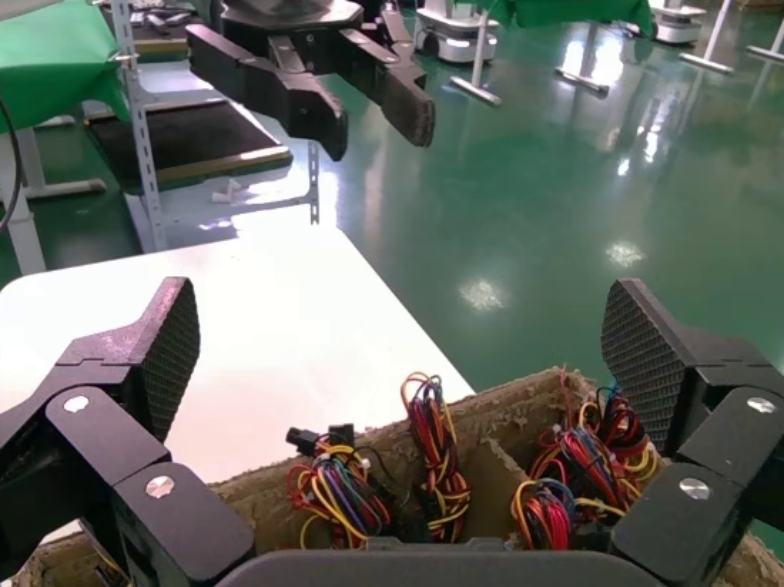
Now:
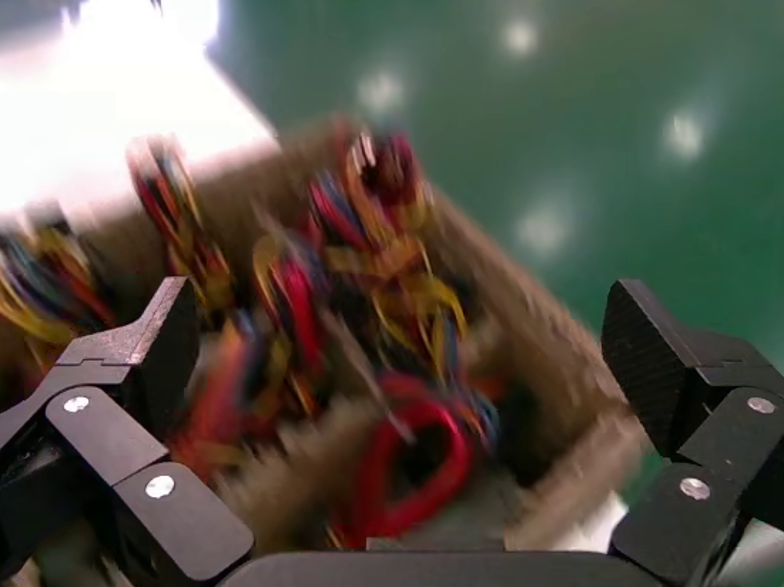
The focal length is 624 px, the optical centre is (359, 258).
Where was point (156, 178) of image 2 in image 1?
[425, 407]
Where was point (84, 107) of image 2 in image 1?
[272, 304]
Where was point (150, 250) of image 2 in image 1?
[399, 463]
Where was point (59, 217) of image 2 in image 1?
[346, 430]
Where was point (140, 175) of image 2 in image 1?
[412, 403]
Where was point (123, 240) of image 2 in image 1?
[382, 452]
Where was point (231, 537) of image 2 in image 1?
on the gripper
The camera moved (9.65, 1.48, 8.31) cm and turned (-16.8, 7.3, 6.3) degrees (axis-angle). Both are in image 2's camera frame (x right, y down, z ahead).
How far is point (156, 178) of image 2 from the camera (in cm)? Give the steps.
Match in image 1: (425, 407)
Lens distortion: small
With the camera's turn undone = (425, 407) rotated by (16.8, -7.3, -6.3) degrees = (350, 218)
Disparity in x = 350 − 156 = 194 px
Pixels from centre = 350 − 359 = -9 px
Depth = (focal length × move right − pixels from centre × move ahead) / disparity = (624 × 9.65 − (-9) × 8.31) / 194 = (6021.6 − (-74.79)) / 194 = 6096.39 / 194 = 31.4 cm
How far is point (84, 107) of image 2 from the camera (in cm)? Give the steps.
Match in image 1: (272, 304)
Lens distortion: small
With the camera's turn undone = (272, 304) rotated by (16.8, -7.3, -6.3) degrees = (182, 132)
Disparity in x = 182 − 84 = 98 px
Pixels from centre = 182 − 359 = -177 px
Depth = (focal length × move right − pixels from centre × move ahead) / disparity = (624 × 9.65 − (-177) × 8.31) / 98 = (6021.6 − (-1470.87)) / 98 = 7492.47 / 98 = 76.5 cm
